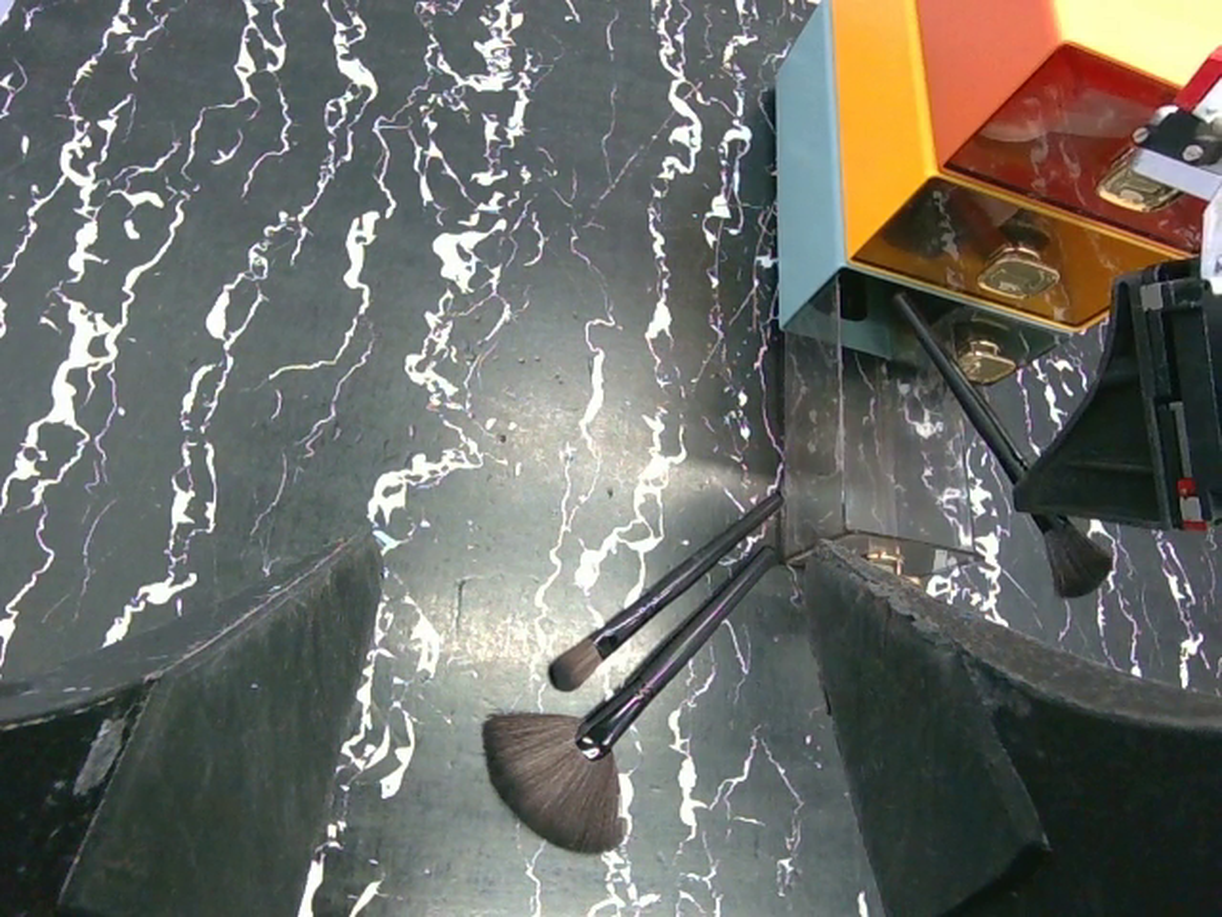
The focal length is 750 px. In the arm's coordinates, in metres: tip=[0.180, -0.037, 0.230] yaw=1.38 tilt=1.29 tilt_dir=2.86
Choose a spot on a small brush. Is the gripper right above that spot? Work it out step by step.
Small brush: at (575, 663)
Going straight down, the gripper lands at: (449, 684)
Gap right in the image ≈ 0.059 m
Gap up in the image ≈ 0.011 m
Image right, in the arm's axes = (cos(yaw), sin(yaw)) = (cos(1.38), sin(1.38)) = (0.190, 0.982)
Image up, in the arm's axes = (-sin(yaw), cos(yaw)) = (-0.982, 0.190)
Move = gap right · image right + gap up · image up = 0.059 · (0.190, 0.982) + 0.011 · (-0.982, 0.190) = (0.000, 0.060) m
Goal = tip + move = (0.180, -0.037) + (0.000, 0.060) = (0.180, 0.023) m
Distance to move = √(0.000² + 0.060²) = 0.060 m
Lined up (within 0.02 m)? 0.060 ≥ 0.02, so no
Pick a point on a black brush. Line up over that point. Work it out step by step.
Black brush: at (554, 772)
Going straight down, the gripper lands at: (449, 684)
Gap right in the image ≈ 0.048 m
Gap up in the image ≈ -0.038 m
Image right, in the arm's axes = (cos(yaw), sin(yaw)) = (cos(1.38), sin(1.38)) = (0.190, 0.982)
Image up, in the arm's axes = (-sin(yaw), cos(yaw)) = (-0.982, 0.190)
Move = gap right · image right + gap up · image up = 0.048 · (0.190, 0.982) + (-0.038) · (-0.982, 0.190) = (0.046, 0.040) m
Goal = tip + move = (0.180, -0.037) + (0.046, 0.040) = (0.226, 0.003) m
Distance to move = √(0.046² + 0.040²) = 0.061 m
Lined up already (within 0.02 m)? 0.061 ≥ 0.02, so no
